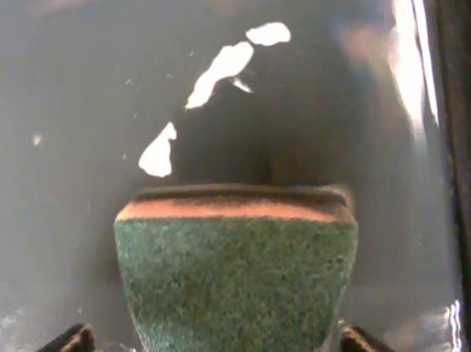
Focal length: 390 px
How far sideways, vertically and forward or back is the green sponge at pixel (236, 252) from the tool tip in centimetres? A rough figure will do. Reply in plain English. 0 cm right, 3 cm up and 0 cm back to reach the green sponge.
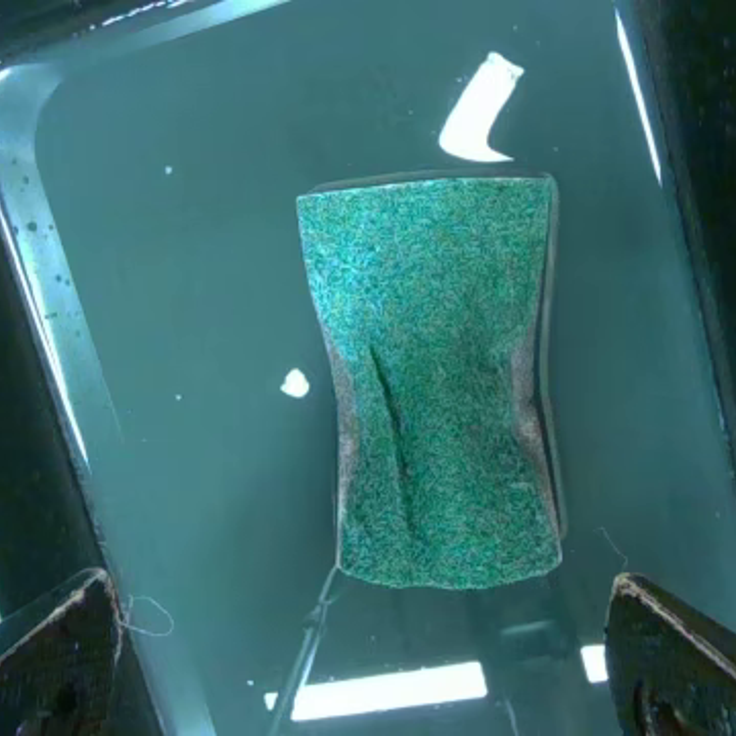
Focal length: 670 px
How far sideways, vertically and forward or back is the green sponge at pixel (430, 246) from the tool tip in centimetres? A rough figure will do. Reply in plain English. 2 cm right, 4 cm up and 7 cm forward to reach the green sponge.
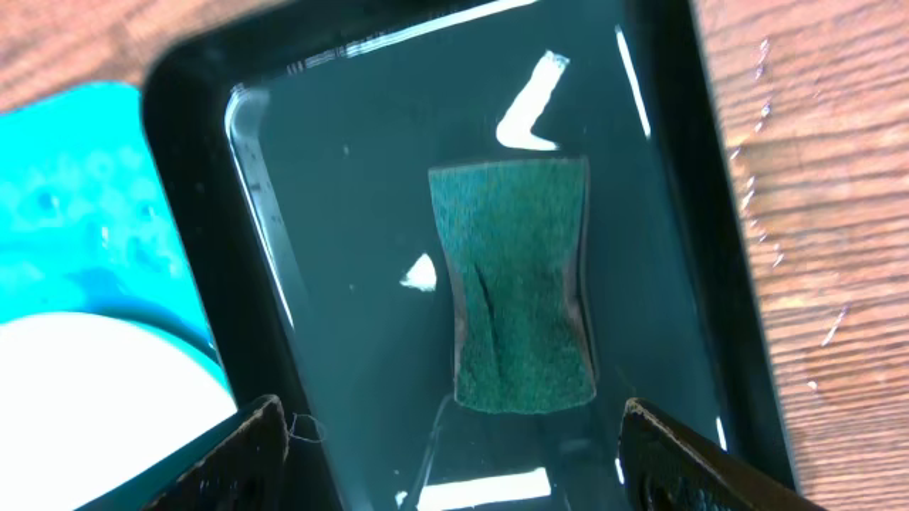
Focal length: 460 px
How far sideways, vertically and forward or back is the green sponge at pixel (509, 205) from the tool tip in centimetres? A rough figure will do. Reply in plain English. 2 cm right, 2 cm up and 8 cm forward to reach the green sponge.
